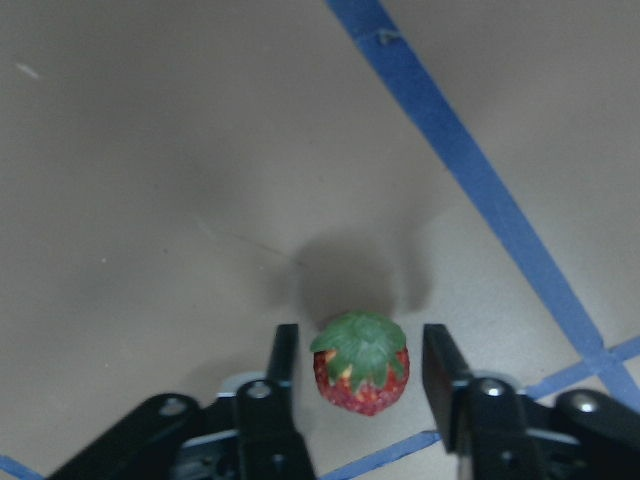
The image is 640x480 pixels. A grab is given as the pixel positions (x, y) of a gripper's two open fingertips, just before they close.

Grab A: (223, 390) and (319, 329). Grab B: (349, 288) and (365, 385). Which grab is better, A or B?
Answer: B

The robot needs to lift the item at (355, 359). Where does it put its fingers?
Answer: [[288, 350], [432, 332]]

